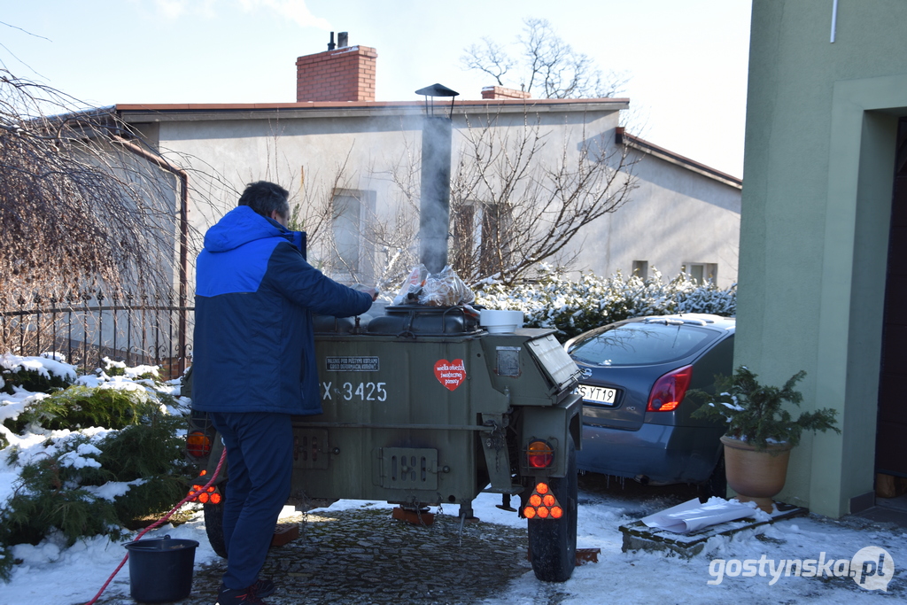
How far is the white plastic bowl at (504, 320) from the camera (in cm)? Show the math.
Endpoints: (479, 321), (523, 322)
Actual size: about 23.8 cm
Apparent size = sqrt((523 - 479)^2 + (322 - 321)^2) = 44 px
Focal length: about 790 px
Depth = focal length * actual size / apparent size = 790 * 23.8 / 44 = 427.3 cm
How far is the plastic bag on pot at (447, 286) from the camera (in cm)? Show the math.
Endpoints: (418, 296), (475, 296)
Actual size: about 33.0 cm
Apparent size = 475 - 418 = 57 px
Depth = focal length * actual size / apparent size = 790 * 33.0 / 57 = 457.4 cm
